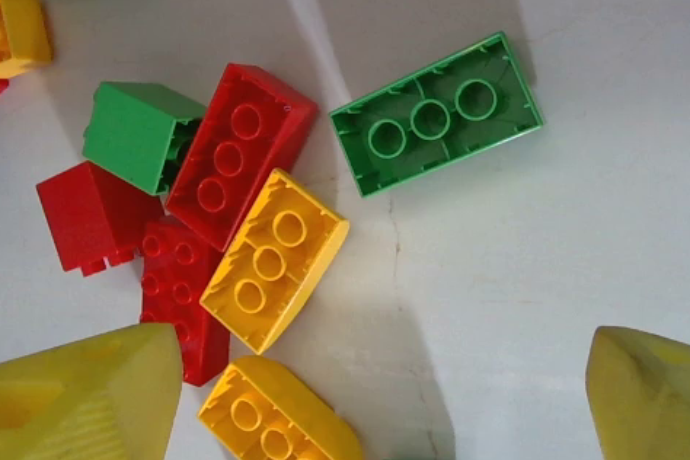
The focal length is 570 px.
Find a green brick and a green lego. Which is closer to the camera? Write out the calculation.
Green brick: pixel (469, 104), depth ≈ 18.2 cm
Green lego: pixel (141, 130), depth ≈ 21.2 cm
Depths: 18.2 < 21.2
Closer to the camera: green brick
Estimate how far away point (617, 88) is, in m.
0.18
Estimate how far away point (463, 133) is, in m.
0.18
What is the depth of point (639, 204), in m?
0.18
